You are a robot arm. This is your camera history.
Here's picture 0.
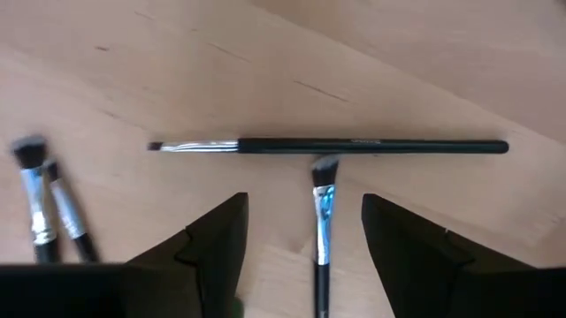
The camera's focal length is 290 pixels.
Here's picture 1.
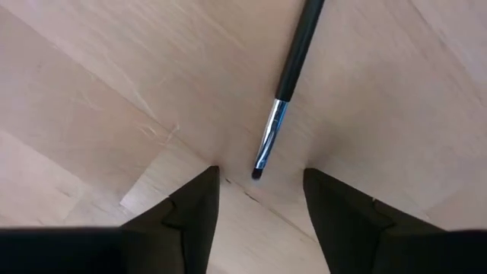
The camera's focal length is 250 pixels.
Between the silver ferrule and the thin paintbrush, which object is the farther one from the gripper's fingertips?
thin paintbrush

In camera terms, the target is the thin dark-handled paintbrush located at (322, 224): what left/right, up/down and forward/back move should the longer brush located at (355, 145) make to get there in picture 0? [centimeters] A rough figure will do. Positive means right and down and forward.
[-1, +4, +2]

